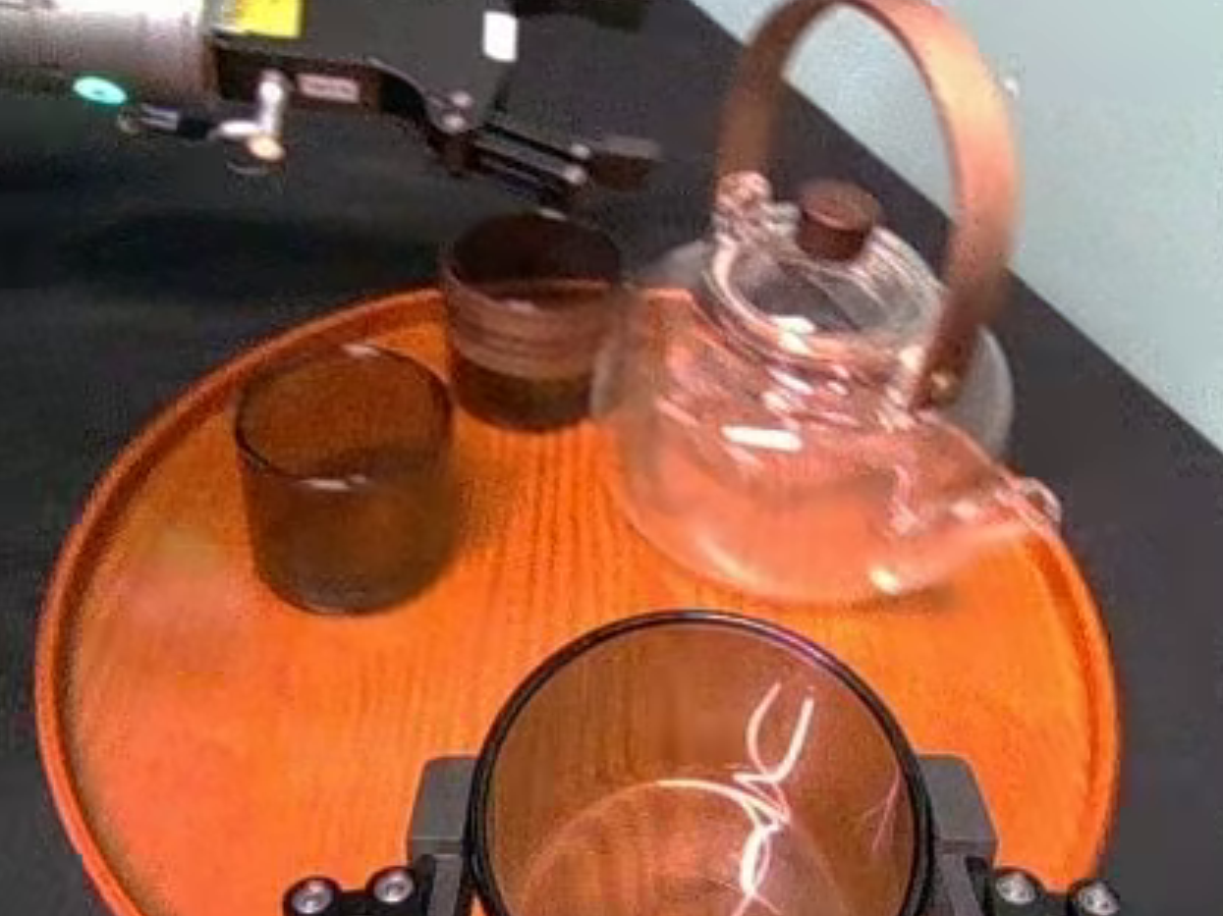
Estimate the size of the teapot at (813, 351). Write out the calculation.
Real size ≈ 18.7 cm
Opposite edges: (773, 11), (843, 602)
Apparent size = √((843 − 773)² + (602 − 11)²) = 595 px
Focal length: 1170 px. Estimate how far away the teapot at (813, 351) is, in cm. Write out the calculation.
Depth = focal length × real size ÷ apparent size = 1170 × 18.7 ÷ 595 = 36.8 cm
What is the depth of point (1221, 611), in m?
0.41
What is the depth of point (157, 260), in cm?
50.9
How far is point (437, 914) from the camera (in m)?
0.16
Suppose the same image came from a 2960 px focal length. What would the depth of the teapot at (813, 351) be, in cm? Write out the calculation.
Depth = focal length × real size ÷ apparent size = 2960 × 18.7 ÷ 595 = 93.0 cm
